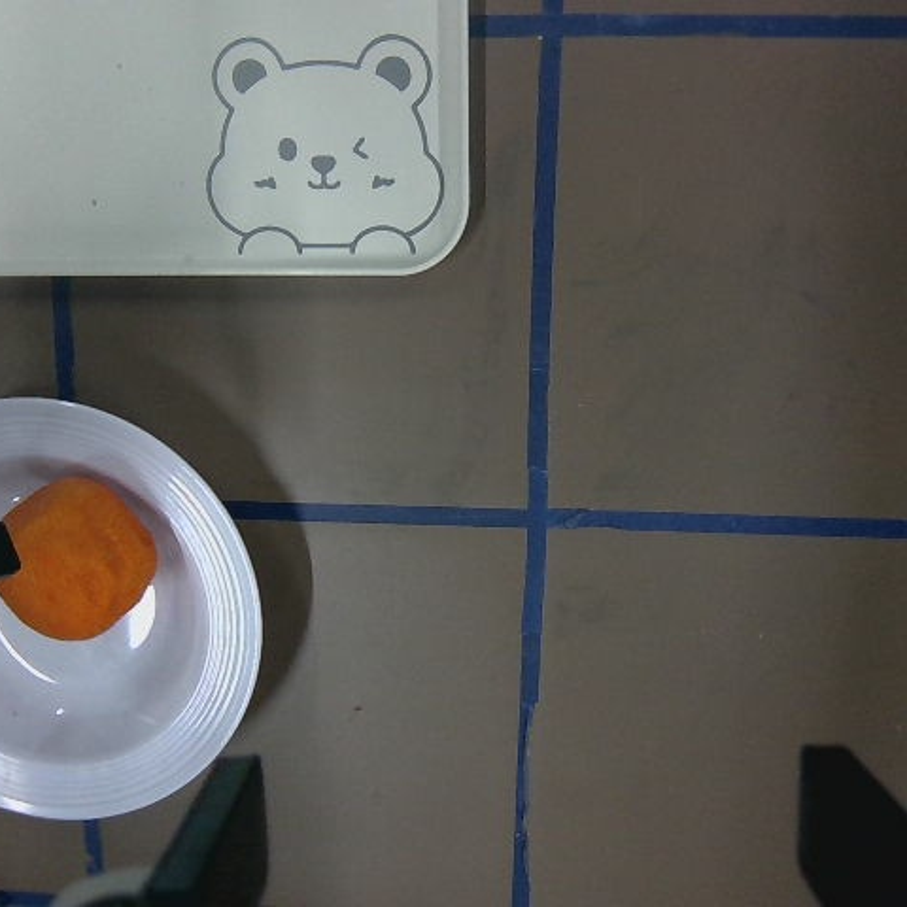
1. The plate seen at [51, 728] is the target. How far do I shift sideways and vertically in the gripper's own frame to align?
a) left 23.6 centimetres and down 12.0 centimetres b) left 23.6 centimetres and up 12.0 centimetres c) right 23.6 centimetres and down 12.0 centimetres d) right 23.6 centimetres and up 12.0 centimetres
a
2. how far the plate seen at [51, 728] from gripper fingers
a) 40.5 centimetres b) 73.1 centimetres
a
